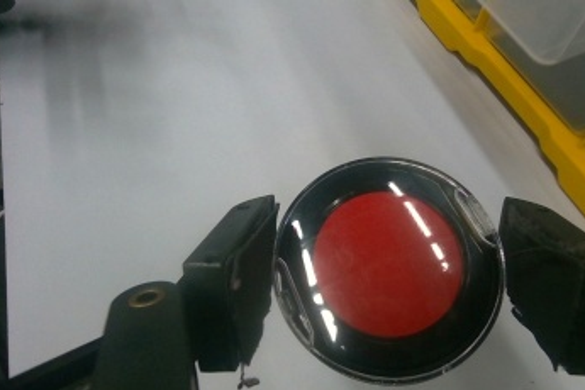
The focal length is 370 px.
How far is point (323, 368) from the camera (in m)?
0.19
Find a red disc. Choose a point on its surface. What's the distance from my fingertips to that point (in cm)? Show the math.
Where the fingertips would meet: at (379, 231), depth ≈ 11.2 cm
Red disc: at (387, 250), depth ≈ 8.2 cm
Forward = object depth − fingertip depth = 8.2 − 11.2 = -3.0 cm
Right of the fingertips ≈ -0.1 cm
Down from the fingertips ≈ 0.2 cm
Distance = √(forward² + right² + down²) = √((-3.0)² + (-0.1)² + 0.2²) = 3.0 cm
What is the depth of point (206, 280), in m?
0.07
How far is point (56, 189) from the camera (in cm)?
23.4
